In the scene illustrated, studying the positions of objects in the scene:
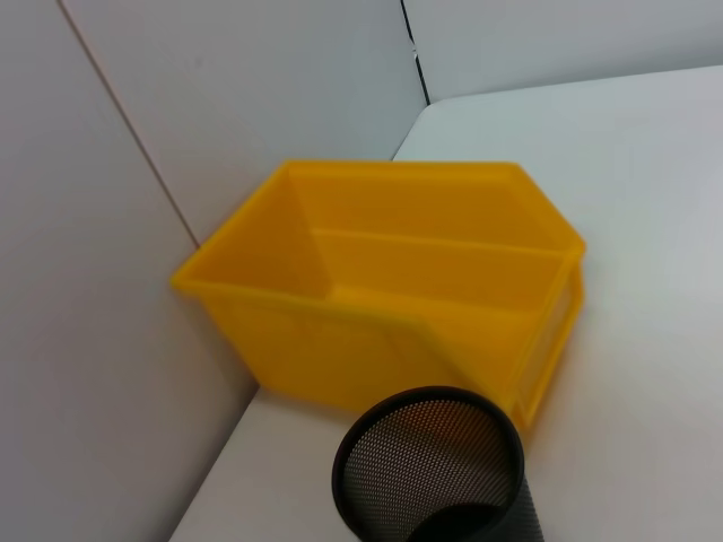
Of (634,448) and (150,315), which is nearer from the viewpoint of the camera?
(634,448)

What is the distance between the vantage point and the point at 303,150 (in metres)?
0.576

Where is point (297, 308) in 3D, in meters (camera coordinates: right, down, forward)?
(-0.031, 0.019, 0.385)

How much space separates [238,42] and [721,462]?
406 millimetres

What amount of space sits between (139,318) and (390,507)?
0.189 meters

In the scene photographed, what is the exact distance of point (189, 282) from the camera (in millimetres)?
431

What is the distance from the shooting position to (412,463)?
1.155ft

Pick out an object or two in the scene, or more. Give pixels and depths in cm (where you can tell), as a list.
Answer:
- white worktop (633, 226): 52.5 cm
- pale grey wall (227, 102): 48.9 cm
- black wire-mesh cylindrical pen holder (435, 475)

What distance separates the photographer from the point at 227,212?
0.493 m

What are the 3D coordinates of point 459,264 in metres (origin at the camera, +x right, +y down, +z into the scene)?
(0.074, -0.007, 0.484)

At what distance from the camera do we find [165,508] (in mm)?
448

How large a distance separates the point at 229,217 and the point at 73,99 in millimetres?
143

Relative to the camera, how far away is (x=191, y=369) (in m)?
0.464

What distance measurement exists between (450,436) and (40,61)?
11.18 inches

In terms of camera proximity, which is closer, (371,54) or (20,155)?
(20,155)

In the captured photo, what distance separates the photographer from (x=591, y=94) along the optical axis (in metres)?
0.696

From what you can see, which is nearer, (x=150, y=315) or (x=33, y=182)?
(x=33, y=182)

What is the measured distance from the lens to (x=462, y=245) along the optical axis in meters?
0.471
